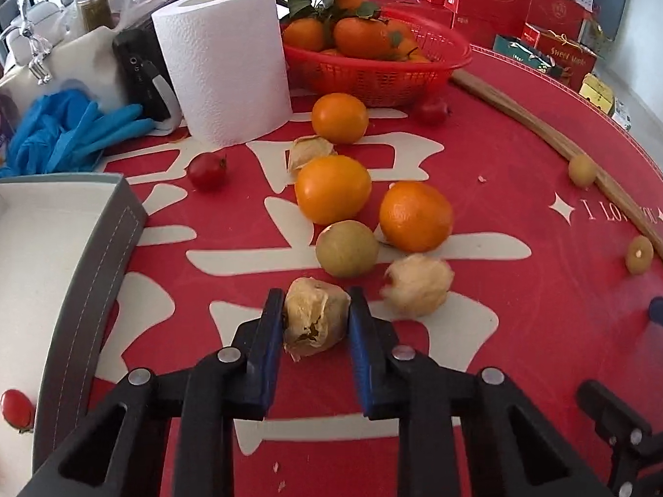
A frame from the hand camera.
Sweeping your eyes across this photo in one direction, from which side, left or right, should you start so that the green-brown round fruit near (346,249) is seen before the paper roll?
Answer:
Right
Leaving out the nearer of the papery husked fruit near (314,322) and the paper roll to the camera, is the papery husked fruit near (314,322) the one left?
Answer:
No
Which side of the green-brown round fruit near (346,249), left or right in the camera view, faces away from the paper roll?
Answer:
Right
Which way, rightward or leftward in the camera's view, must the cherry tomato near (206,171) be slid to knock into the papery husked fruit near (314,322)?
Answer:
Rightward
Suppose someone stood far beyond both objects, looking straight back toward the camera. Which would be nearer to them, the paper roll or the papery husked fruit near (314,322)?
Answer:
The paper roll
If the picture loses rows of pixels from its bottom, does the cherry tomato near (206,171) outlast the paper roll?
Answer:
No
